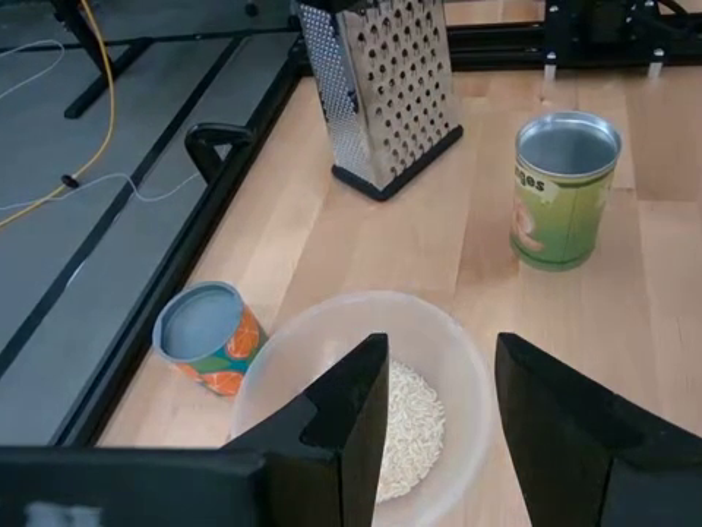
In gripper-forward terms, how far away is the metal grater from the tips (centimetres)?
Approx. 31.5 cm
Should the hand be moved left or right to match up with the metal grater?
Left
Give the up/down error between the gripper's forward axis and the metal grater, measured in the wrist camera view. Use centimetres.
Up 6.2 cm
